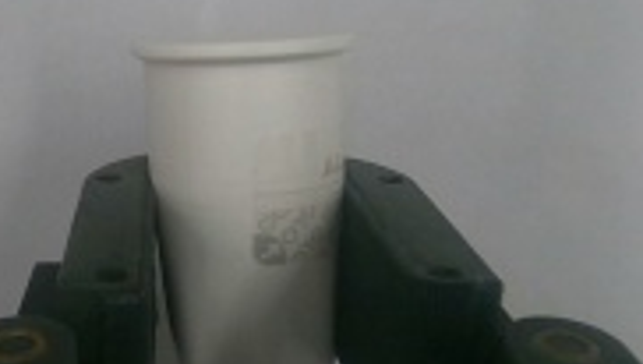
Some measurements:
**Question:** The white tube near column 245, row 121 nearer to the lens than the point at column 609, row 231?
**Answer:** yes

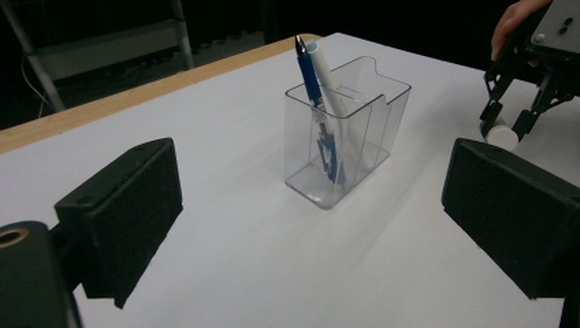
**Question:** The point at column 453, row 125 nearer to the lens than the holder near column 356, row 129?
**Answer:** no

